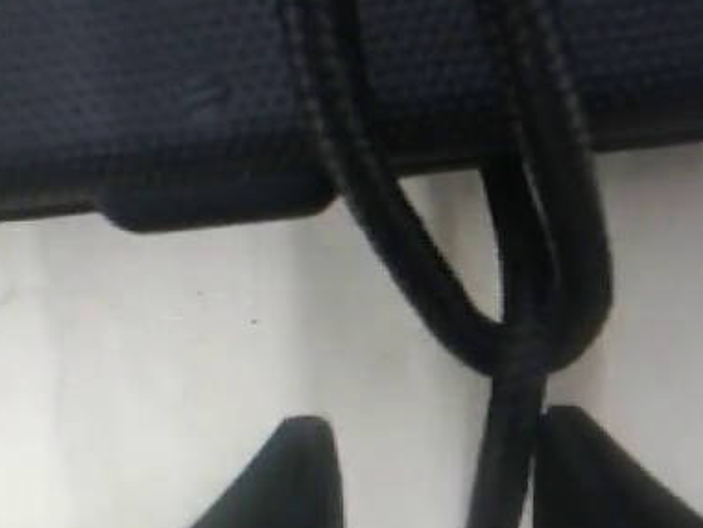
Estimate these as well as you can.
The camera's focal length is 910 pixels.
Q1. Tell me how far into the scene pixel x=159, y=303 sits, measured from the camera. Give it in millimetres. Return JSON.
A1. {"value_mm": 169}

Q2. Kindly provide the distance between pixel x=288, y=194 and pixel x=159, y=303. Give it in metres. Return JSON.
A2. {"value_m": 0.075}

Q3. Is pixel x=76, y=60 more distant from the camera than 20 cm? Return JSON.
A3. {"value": false}

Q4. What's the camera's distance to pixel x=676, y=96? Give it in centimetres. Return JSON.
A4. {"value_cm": 9.2}

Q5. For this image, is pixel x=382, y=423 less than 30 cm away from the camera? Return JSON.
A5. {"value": true}

